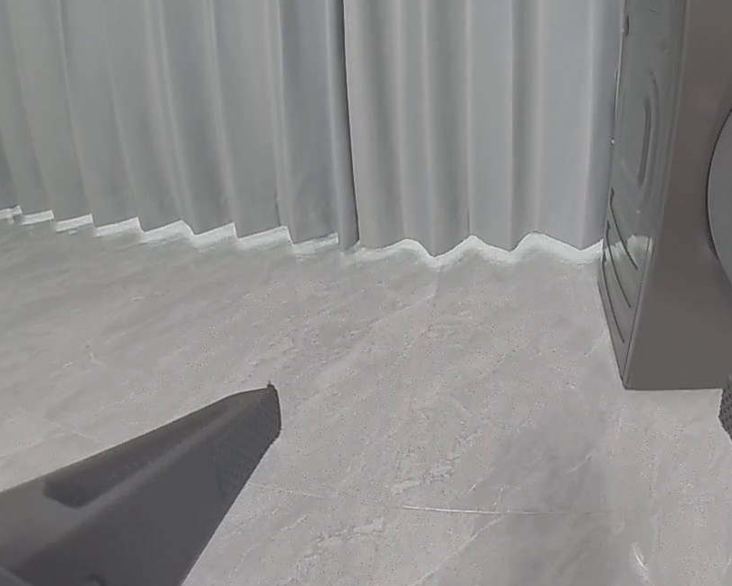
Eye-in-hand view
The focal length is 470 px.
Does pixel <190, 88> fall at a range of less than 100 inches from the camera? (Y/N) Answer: Y
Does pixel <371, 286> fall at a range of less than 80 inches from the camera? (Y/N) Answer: Y
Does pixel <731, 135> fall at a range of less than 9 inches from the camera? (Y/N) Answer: N
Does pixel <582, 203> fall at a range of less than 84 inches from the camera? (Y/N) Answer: Y
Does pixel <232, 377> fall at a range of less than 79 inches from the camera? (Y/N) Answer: Y
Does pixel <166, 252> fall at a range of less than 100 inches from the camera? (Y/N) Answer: Y
